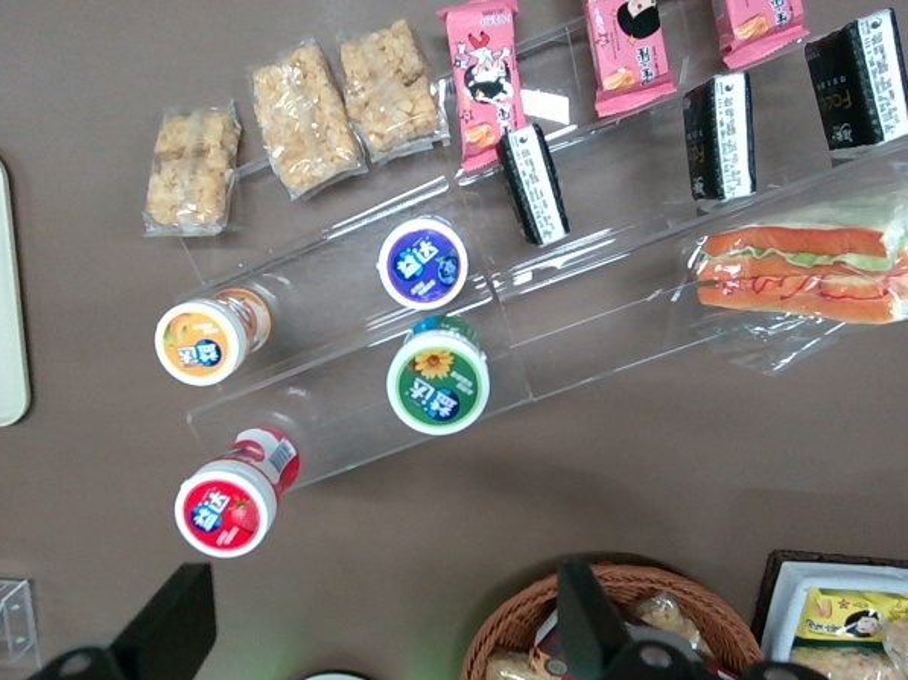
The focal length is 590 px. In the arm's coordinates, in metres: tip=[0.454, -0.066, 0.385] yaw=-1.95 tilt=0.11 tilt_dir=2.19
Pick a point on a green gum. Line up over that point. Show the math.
Green gum: pixel (437, 379)
Where the gripper would land: (429, 398)
Error right in the picture ≈ 0.004 m
Error up in the picture ≈ 0.010 m
Picture right, in the arm's axes = (cos(yaw), sin(yaw)) = (cos(-1.95), sin(-1.95)) = (-0.370, -0.929)
Picture up, in the arm's axes = (-sin(yaw), cos(yaw)) = (0.929, -0.370)
Move = error right × picture right + error up × picture up = 0.004 × (-0.370, -0.929) + 0.010 × (0.929, -0.370) = (0.008, -0.007) m
New position = tip + move = (0.454, -0.066) + (0.008, -0.007) = (0.462, -0.073) m
Distance to move = √(0.008² + (-0.007)²) = 0.011 m
Lined up before moving (within 0.02 m)? 0.011 < 0.02, so yes
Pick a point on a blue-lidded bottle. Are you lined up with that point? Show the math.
Blue-lidded bottle: pixel (422, 263)
Where the gripper would land: (429, 398)
Error right in the picture ≈ -0.006 m
Error up in the picture ≈ 0.067 m
Picture right, in the arm's axes = (cos(yaw), sin(yaw)) = (cos(-1.95), sin(-1.95)) = (-0.370, -0.929)
Picture up, in the arm's axes = (-sin(yaw), cos(yaw)) = (0.929, -0.370)
Move = error right × picture right + error up × picture up = -0.006 × (-0.370, -0.929) + 0.067 × (0.929, -0.370) = (0.064, -0.019) m
New position = tip + move = (0.454, -0.066) + (0.064, -0.019) = (0.518, -0.085) m
Distance to move = √(0.064² + (-0.019)²) = 0.067 m
Lined up (within 0.02 m)? 0.067 ≥ 0.02, so no
